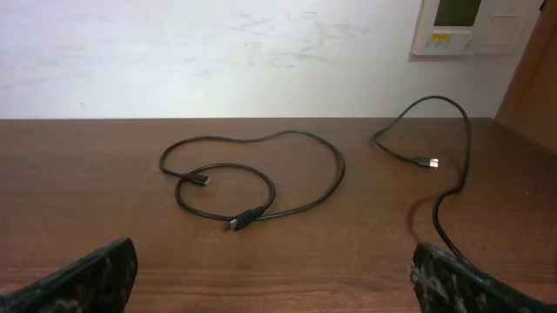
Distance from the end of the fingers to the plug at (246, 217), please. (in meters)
0.250 m
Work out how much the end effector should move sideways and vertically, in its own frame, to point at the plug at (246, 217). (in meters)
left 0.037 m / down 0.138 m
